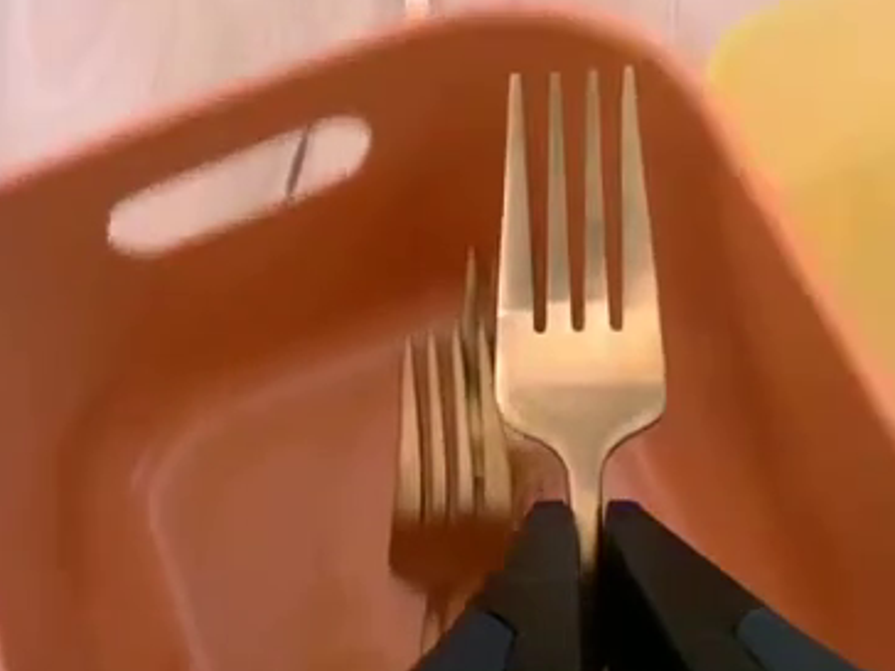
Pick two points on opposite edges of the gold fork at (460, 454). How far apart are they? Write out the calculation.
Real size ≈ 2.3 cm
Opposite edges: (399, 454), (507, 454)
Size in the image = 507 - 399 = 108 px
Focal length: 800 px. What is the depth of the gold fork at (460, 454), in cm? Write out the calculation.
Distance = focal length * real size / size in the image = 800 * 2.3 / 108 = 17.0 cm
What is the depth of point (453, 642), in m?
0.069
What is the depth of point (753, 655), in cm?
6.6
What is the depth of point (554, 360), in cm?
11.1
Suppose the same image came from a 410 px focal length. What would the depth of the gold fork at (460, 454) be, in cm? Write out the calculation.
Distance = focal length * real size / size in the image = 410 * 2.3 / 108 = 8.7 cm
